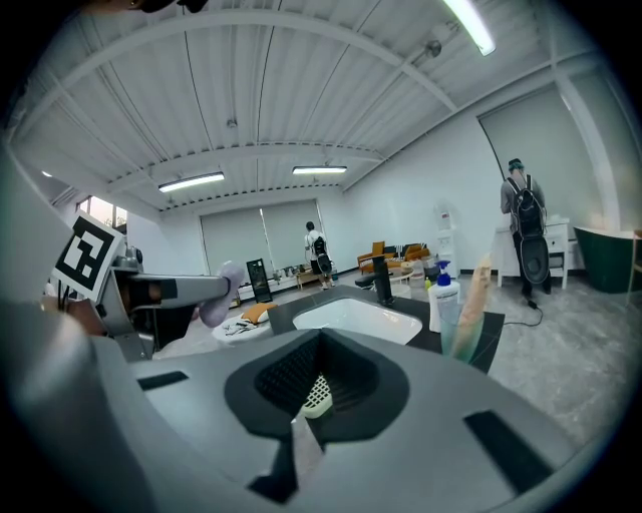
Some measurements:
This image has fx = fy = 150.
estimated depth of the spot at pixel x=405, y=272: 177 cm
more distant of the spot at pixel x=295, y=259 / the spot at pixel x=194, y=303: The spot at pixel x=295, y=259
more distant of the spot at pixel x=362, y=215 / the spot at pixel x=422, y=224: The spot at pixel x=362, y=215
